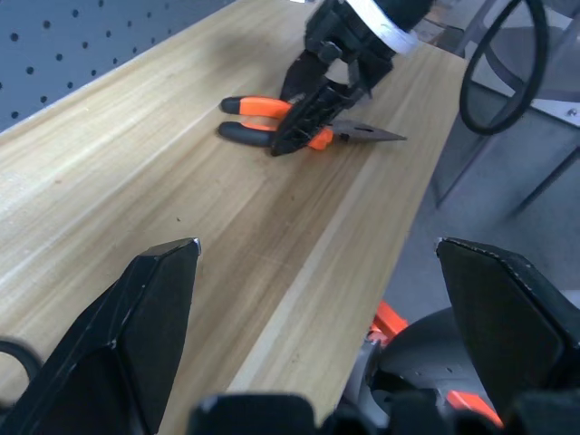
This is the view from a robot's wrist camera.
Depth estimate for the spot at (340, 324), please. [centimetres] 24.6
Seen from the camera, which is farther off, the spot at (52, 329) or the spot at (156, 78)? spot at (156, 78)
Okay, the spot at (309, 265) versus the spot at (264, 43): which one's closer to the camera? spot at (309, 265)
